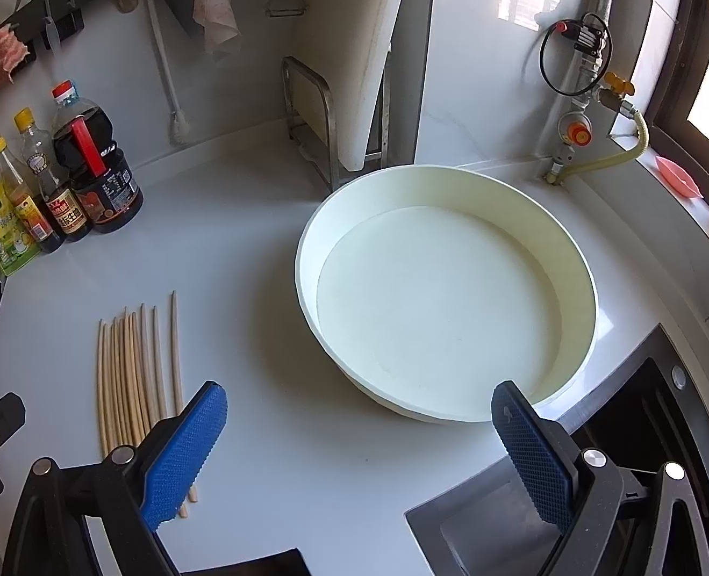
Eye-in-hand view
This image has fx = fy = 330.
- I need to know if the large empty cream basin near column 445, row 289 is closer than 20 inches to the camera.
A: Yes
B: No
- A
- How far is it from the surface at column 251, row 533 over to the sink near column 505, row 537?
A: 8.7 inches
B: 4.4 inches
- A
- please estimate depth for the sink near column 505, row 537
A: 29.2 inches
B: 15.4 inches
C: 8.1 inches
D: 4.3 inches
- C
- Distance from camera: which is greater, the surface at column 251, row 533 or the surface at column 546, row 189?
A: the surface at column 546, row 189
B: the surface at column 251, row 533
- A
